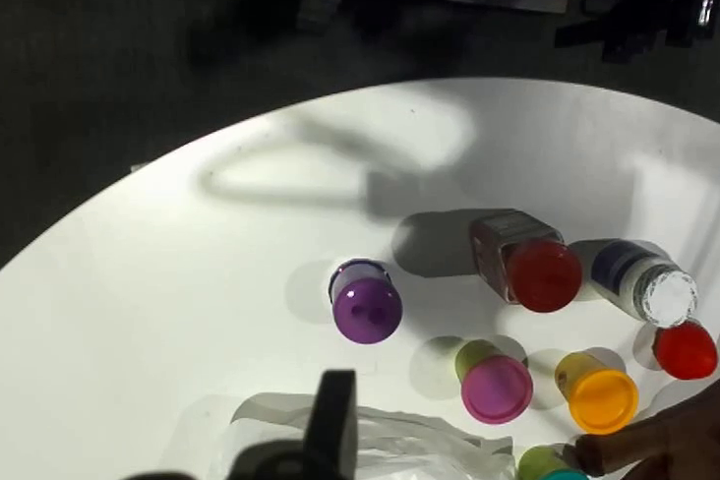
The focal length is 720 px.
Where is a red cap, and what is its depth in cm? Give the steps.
Pixel: (542, 266)
Edge pixels: (508, 282), (581, 268)
Apparent span = √((581 - 508)² + (282 - 268)²) = 74 px
True span ≈ 4.3 cm
Depth = focal length × true span / apparent span = 720 × 4.3 / 74 = 41.8 cm
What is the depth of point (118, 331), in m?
0.505
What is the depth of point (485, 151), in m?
0.506
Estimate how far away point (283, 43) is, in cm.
129.6
